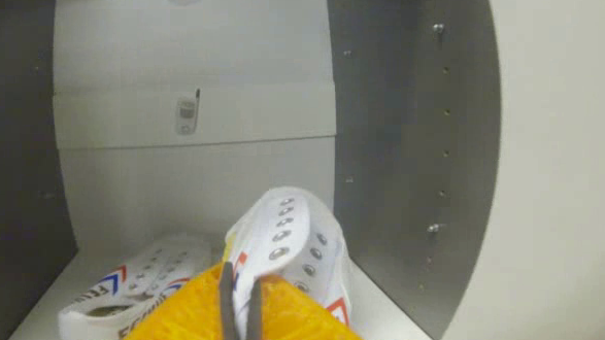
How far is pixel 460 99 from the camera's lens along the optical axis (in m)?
0.191

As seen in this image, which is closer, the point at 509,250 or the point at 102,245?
the point at 509,250

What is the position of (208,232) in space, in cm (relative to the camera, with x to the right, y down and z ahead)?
(-11.0, 8.9, 39.2)

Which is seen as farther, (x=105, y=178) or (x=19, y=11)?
(x=105, y=178)

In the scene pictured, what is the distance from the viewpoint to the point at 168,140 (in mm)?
350

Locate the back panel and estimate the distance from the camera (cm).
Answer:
[194, 56], 33.9 cm

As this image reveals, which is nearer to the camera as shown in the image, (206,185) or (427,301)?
(427,301)

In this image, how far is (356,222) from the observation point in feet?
1.197

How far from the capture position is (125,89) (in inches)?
12.78

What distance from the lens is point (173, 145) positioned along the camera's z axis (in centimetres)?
35.4

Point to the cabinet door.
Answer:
(596, 136)

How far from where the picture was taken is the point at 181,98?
0.343 m

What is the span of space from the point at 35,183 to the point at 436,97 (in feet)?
1.206

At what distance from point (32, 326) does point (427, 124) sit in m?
0.368

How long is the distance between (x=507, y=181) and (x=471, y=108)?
57 millimetres

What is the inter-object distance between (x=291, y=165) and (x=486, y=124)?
0.835 ft

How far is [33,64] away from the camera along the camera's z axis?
247 millimetres

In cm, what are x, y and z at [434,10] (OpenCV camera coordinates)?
(9.5, -11.8, 19.3)

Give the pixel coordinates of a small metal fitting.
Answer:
(187, 114)

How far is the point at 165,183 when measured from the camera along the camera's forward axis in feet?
1.192
